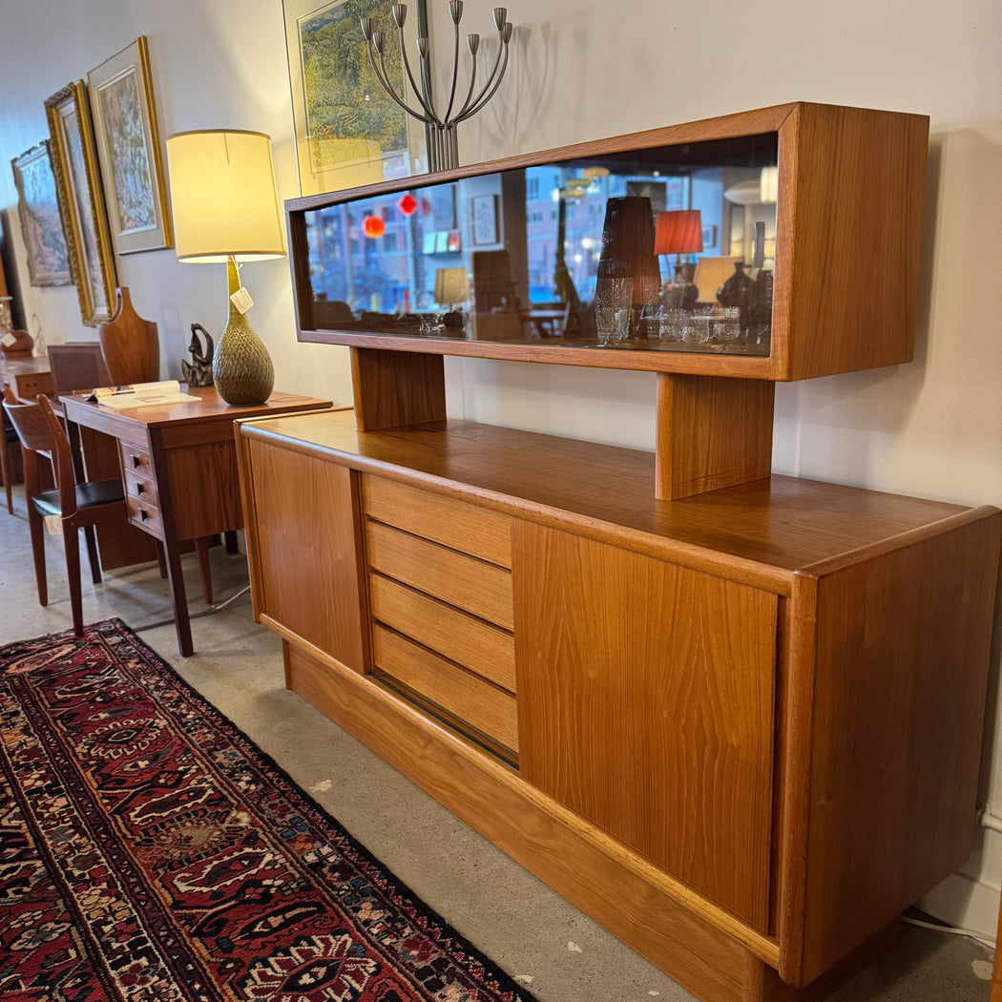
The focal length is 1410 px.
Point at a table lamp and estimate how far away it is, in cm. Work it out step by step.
Position in the image: (227, 236)
Edges: (214, 129), (247, 402)
Size in pixels = √((247 - 214)² + (402 - 129)²) = 275 px
True size ≈ 83.5 cm
Distance = focal length · true size / size in pixels = 1410 · 83.5 / 275 = 428.1 cm
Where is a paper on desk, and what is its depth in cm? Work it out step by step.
Position in the image: (140, 395)
Edges: (87, 398), (199, 397)
Size in pixels = √((199 - 87)² + (398 - 397)²) = 112 px
True size ≈ 37.3 cm
Distance = focal length · true size / size in pixels = 1410 · 37.3 / 112 = 469.6 cm
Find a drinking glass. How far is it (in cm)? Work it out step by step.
Position in the image: (614, 309)
Edges: (610, 344), (615, 279)
Size in pixels = √((615 - 610)² + (344 - 279)²) = 65 px
True size ≈ 13.6 cm
Distance = focal length · true size / size in pixels = 1410 · 13.6 / 65 = 295.0 cm
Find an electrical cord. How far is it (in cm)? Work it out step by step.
Position in the image: (196, 615)
Edges: (134, 633), (249, 589)
Size in pixels = √((249 - 134)² + (633 - 589)²) = 123 px
True size ≈ 41.4 cm
Distance = focal length · true size / size in pixels = 1410 · 41.4 / 123 = 474.6 cm
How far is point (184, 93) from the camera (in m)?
4.94
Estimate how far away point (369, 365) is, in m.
3.60
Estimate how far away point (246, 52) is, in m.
4.46
